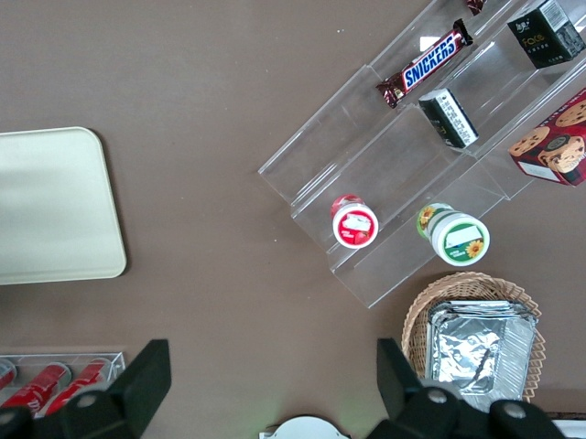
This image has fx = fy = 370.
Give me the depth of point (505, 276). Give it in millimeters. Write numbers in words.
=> Six hundred thirty-one millimetres
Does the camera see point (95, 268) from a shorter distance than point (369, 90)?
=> No
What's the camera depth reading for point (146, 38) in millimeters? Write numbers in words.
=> Five hundred forty-one millimetres
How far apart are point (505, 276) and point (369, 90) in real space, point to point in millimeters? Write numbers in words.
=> Three hundred ninety-six millimetres
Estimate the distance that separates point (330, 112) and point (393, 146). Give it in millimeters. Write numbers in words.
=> One hundred fourteen millimetres
